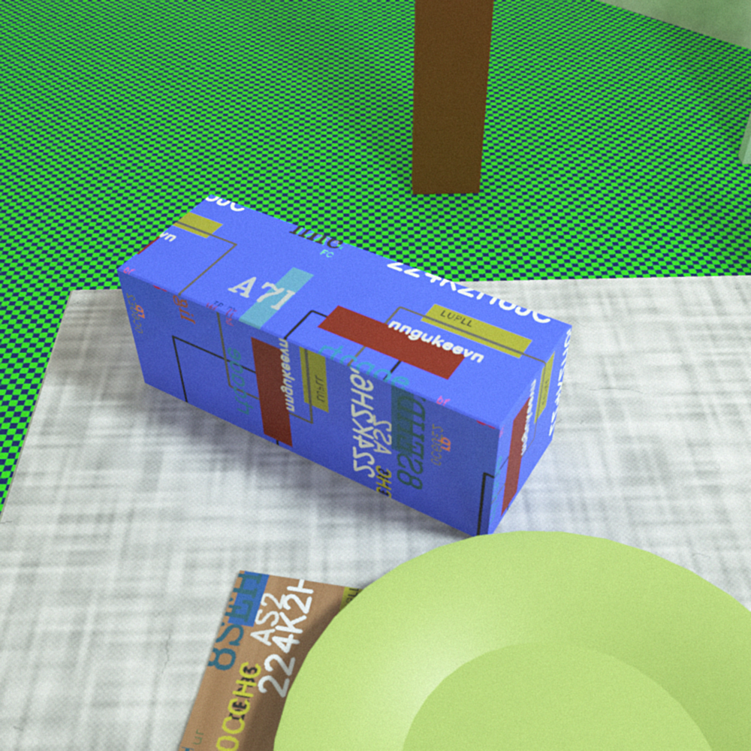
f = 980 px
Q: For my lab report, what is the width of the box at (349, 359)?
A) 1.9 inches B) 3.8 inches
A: B)
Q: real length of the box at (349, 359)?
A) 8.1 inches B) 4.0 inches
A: A)
